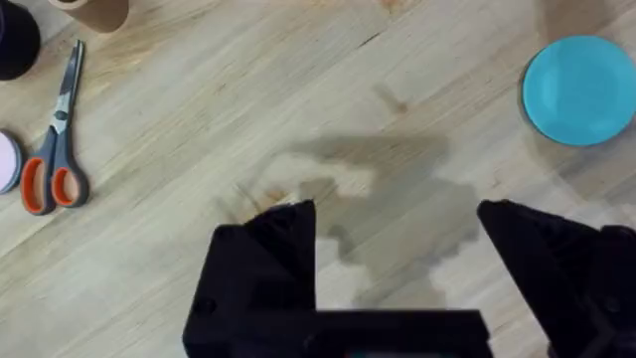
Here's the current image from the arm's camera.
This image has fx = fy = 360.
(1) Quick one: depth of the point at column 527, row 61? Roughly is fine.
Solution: 15in
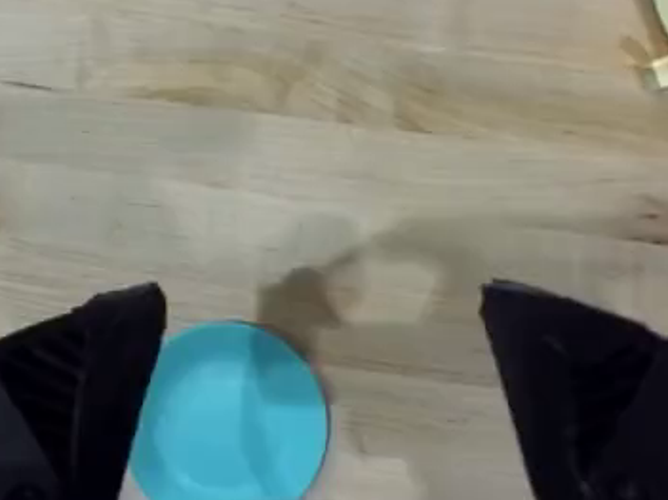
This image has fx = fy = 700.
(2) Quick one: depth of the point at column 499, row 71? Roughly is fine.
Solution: 16in
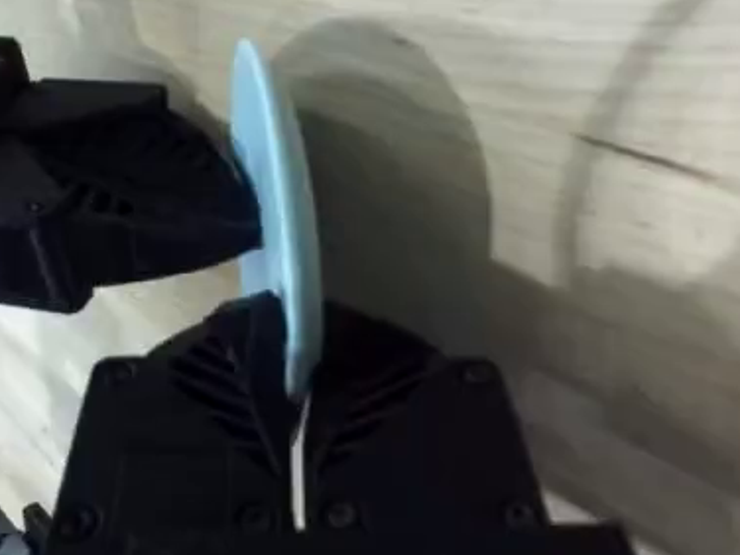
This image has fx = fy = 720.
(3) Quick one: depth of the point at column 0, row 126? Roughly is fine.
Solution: 9in
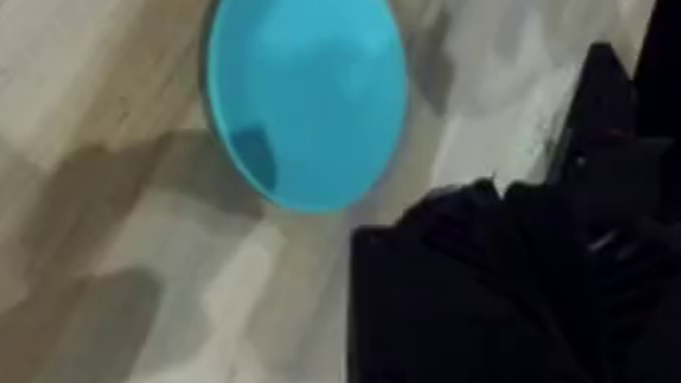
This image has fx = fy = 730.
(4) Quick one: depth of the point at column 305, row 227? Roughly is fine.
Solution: 13in
